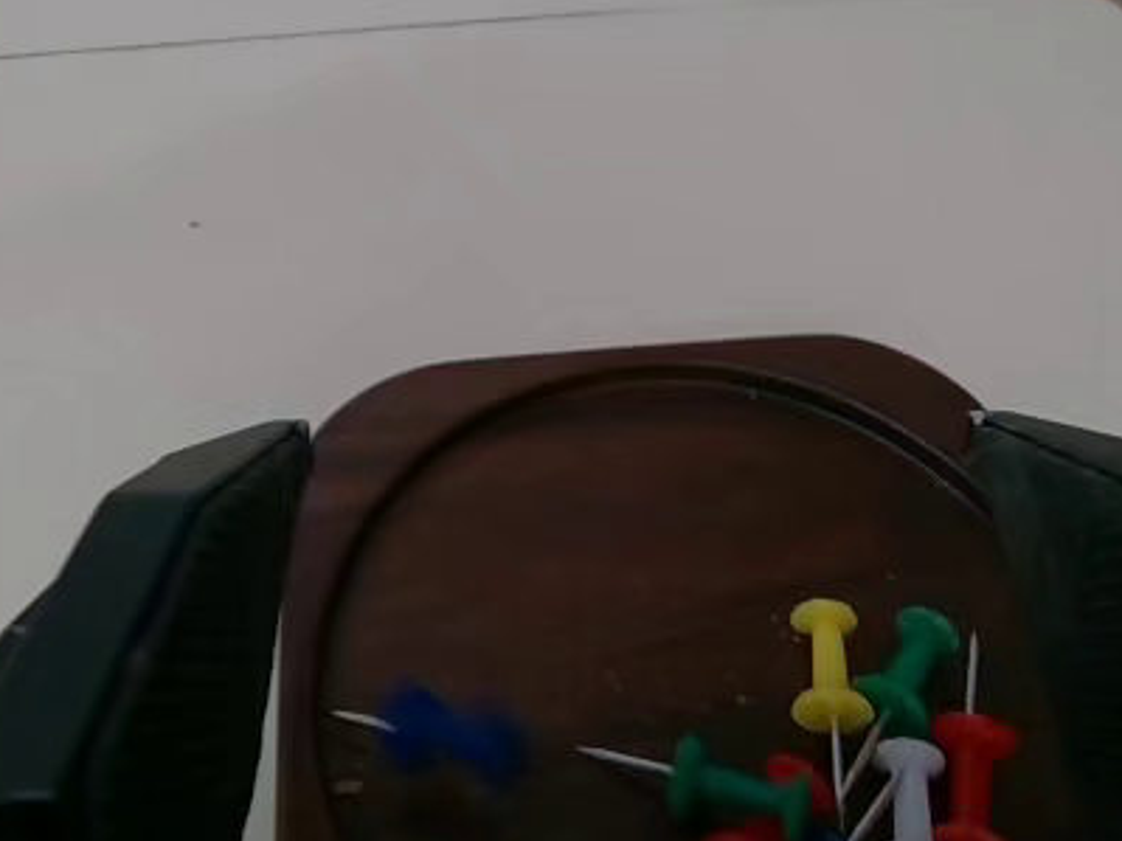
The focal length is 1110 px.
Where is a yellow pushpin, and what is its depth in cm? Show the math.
Location: (828, 707)
Edges: (795, 716), (869, 703)
Size in the image = √((869 - 795)² + (716 - 703)²) = 75 px
Physical size ≈ 1.0 cm
Depth = focal length × physical size / size in the image = 1110 × 1.0 / 75 = 14.8 cm
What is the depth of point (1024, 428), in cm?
9.3
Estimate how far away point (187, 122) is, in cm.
22.5
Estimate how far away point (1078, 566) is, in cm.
8.3
